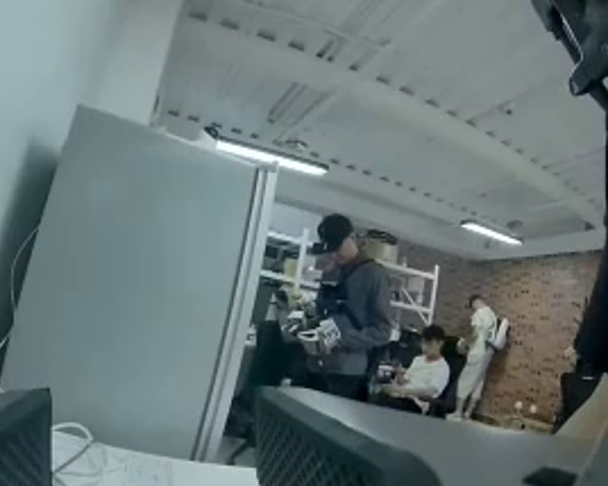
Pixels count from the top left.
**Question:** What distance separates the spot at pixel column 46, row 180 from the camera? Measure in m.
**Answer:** 0.80m, roughly.

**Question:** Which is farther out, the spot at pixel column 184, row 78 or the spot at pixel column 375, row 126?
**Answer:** The spot at pixel column 375, row 126 is further.

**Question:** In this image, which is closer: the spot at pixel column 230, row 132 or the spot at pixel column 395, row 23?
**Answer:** That would be the spot at pixel column 395, row 23.

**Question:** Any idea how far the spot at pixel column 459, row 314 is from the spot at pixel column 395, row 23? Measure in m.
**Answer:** I get 3.69m.

